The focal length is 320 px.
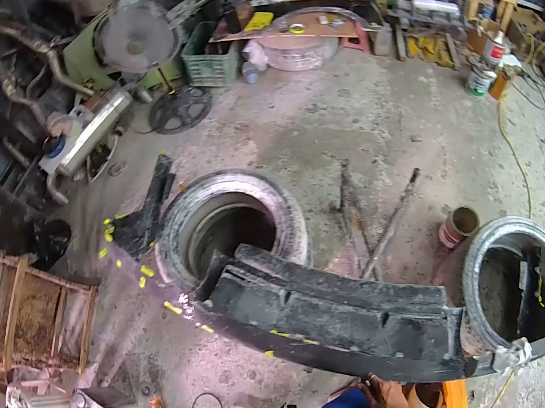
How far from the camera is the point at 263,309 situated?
981 millimetres

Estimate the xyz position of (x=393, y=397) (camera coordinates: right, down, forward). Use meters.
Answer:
(0.252, 0.397, 0.531)

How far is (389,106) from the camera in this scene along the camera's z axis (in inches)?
76.99

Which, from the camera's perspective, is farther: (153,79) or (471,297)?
(153,79)

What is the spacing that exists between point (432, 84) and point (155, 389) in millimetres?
2683

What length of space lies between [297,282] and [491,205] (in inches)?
51.80

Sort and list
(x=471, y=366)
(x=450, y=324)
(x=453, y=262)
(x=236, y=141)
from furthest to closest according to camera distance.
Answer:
(x=236, y=141) → (x=453, y=262) → (x=450, y=324) → (x=471, y=366)

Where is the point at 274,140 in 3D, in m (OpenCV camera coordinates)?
(0.011, -0.398, 1.942)

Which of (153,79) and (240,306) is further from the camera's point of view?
(153,79)

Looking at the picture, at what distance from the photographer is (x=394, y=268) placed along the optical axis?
1472 mm

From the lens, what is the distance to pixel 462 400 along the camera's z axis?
0.796 meters

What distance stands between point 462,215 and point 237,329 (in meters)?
1.315

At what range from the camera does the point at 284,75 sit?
223.2 cm

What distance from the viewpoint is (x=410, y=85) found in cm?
203.5

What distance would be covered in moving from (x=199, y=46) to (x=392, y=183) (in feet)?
5.701

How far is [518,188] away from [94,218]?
283.7 centimetres

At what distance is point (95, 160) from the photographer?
2.076m

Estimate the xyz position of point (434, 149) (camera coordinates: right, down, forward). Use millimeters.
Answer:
(994, -355, 1747)

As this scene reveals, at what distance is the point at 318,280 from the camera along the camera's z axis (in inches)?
39.77

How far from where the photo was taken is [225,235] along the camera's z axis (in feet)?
5.761

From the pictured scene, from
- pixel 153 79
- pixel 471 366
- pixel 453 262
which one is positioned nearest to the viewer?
pixel 471 366

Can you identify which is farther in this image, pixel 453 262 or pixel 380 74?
pixel 380 74

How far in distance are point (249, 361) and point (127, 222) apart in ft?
2.844
